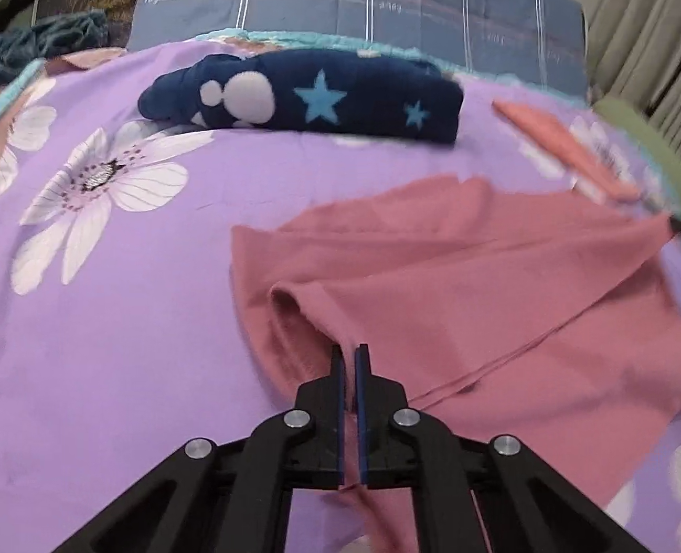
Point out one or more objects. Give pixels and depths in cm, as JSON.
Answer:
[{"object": "purple flowered blanket", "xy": [94, 326], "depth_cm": 16.1}, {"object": "rolled navy garment", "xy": [325, 100], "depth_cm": 28.9}, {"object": "dusty pink garment", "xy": [461, 274], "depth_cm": 20.3}]

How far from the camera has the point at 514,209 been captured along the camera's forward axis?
0.255 metres

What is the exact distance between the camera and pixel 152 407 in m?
0.141

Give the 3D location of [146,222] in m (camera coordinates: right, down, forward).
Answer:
(-0.145, -0.040, 0.208)

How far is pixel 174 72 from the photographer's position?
29.0 centimetres

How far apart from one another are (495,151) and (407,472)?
35.7 cm

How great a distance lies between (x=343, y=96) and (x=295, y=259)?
19.5 cm

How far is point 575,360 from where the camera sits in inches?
6.90

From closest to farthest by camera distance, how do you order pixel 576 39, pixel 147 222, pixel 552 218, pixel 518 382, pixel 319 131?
1. pixel 518 382
2. pixel 147 222
3. pixel 552 218
4. pixel 319 131
5. pixel 576 39

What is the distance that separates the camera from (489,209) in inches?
9.70

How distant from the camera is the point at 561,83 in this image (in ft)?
2.524

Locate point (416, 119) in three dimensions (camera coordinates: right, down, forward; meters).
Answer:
(0.074, -0.154, 0.286)

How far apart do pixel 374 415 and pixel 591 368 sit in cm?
18.9

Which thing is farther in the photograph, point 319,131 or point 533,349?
point 319,131

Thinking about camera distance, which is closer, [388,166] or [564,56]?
[388,166]

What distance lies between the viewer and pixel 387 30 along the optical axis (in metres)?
0.633

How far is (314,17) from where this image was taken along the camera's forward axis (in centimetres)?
57.8

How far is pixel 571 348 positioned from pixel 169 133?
445 millimetres
